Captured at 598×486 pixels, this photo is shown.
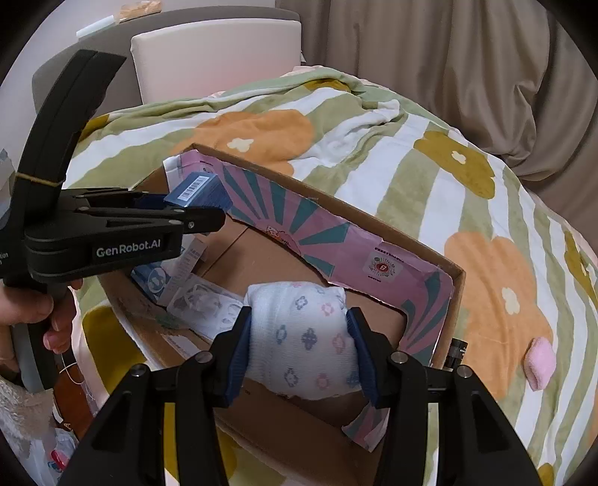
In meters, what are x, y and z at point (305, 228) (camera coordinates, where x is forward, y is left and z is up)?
(0.214, -0.006, 0.026)

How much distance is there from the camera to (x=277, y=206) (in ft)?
0.725

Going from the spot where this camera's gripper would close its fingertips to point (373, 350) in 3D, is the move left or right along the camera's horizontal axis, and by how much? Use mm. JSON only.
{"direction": "right", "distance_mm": 29}

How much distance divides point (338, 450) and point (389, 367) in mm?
89

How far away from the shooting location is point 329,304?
0.108 metres

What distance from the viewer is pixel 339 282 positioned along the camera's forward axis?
0.228 m

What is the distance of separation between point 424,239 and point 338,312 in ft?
0.835

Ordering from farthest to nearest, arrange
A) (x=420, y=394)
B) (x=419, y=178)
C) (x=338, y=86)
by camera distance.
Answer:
(x=338, y=86), (x=419, y=178), (x=420, y=394)

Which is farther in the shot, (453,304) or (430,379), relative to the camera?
(453,304)

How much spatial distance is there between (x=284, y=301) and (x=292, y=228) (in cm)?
12.8

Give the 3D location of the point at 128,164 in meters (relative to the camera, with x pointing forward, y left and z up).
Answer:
(0.260, 0.264, 0.141)

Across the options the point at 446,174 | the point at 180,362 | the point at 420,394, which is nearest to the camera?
the point at 420,394

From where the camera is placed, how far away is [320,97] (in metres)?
0.422

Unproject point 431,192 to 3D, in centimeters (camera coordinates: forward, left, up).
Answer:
(35.0, -23.7, 11.4)

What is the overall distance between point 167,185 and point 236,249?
4.61 inches

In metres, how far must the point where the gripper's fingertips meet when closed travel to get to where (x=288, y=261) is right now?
0.136

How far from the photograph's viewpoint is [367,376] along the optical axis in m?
0.077

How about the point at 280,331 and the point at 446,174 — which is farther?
the point at 446,174

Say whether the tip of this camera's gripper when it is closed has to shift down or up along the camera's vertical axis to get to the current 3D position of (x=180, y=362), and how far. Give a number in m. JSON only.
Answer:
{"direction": "down", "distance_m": 0.032}

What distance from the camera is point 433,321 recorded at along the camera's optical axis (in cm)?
14.6

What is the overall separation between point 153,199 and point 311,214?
0.444ft

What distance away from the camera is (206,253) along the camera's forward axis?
26.5 centimetres

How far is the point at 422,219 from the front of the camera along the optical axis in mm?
322

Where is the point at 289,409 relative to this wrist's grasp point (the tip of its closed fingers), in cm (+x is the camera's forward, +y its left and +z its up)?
(2.1, 0.9, -8.4)

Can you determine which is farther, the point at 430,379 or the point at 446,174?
the point at 446,174

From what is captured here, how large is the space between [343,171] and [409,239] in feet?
0.855

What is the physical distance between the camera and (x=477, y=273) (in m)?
0.255
